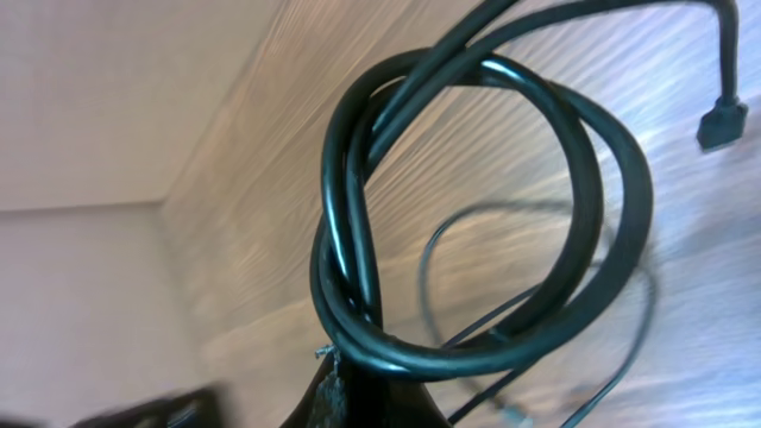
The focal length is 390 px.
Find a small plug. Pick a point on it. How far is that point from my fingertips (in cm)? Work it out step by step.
Where the fingertips would meet: at (376, 353), depth ≈ 9.5 cm
Small plug: at (722, 123), depth ≈ 23.3 cm
Forward = object depth - fingertip depth = 23.3 - 9.5 = 13.8 cm
Right of the fingertips ≈ 21.0 cm
Down from the fingertips ≈ -8.9 cm
Straight-line distance = √(forward² + right² + down²) = √(13.8² + 21.0² + (-8.9)²) = 26.7 cm
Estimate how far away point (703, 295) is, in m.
0.25
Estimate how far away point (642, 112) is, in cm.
26.0
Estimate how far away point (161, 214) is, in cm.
100.6
